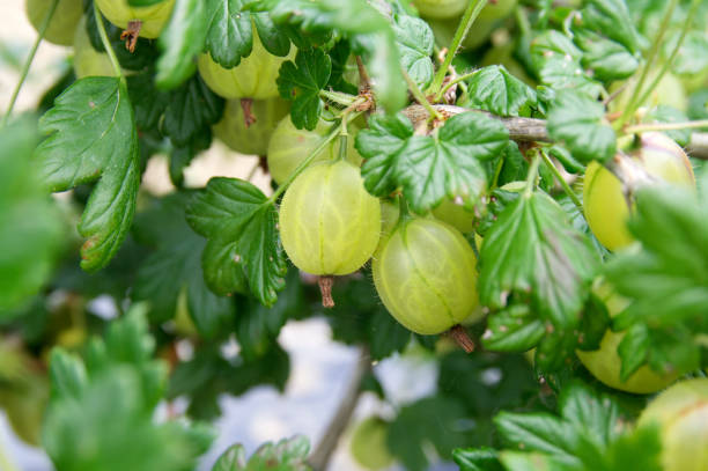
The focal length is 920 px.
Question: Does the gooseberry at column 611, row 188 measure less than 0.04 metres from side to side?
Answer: Yes.

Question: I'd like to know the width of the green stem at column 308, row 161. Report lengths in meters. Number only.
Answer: 0.001

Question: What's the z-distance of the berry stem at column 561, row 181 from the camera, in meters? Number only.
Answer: 0.172

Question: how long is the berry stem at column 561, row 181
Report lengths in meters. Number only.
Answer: 0.014

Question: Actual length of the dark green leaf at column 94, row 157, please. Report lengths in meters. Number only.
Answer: 0.037

